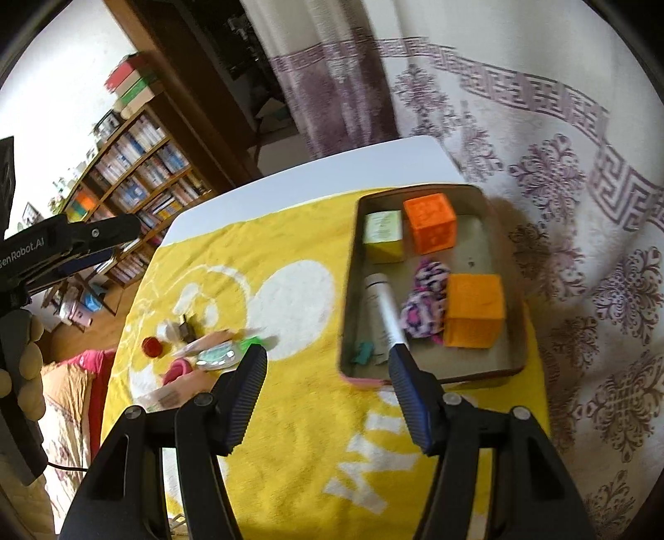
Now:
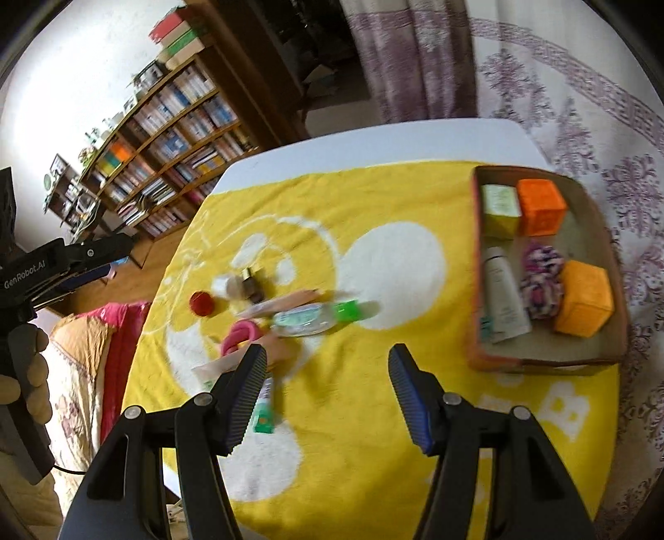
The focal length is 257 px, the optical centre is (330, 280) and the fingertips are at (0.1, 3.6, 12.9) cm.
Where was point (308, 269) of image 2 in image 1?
[227, 311]
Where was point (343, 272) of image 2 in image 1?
[252, 312]
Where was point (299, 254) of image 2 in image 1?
[221, 298]
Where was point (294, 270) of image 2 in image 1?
[217, 313]
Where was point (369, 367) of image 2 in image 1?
[270, 392]
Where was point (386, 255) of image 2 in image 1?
[286, 293]
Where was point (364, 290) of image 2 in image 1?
[267, 327]
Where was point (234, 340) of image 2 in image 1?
[171, 376]
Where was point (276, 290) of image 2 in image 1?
[204, 332]
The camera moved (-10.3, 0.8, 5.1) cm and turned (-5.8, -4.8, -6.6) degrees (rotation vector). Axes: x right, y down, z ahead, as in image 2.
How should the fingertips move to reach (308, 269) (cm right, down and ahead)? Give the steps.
Match in image 1: (227, 311)
Lens distortion: too large to triangulate
Estimated depth ≈ 33.9 cm
Right of the camera = (x − centre x) × depth / focal length = (308 − 330) × 33.9 / 257 = -2.9 cm
Down from the camera = (y − centre y) × depth / focal length = (269 − 280) × 33.9 / 257 = -1.5 cm
Offset = (right, down, depth) − fingertips = (-2.9, -1.5, 33.9) − (0.1, 3.6, 12.9) = (-3.0, -5.1, 21.0) cm
If I closed now, would that point be between the fingertips? no
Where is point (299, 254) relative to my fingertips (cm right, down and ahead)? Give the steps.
Match in image 1: (221, 298)
Lens distortion: too large to triangulate
Estimated depth ≈ 35.6 cm
Right of the camera ≈ -4.4 cm
Down from the camera ≈ -3.8 cm
Offset = (right, down, depth) − fingertips = (-4.4, -3.8, 35.6) − (0.1, 3.6, 12.9) = (-4.5, -7.4, 22.7) cm
If I closed now, would that point be between the fingertips? no
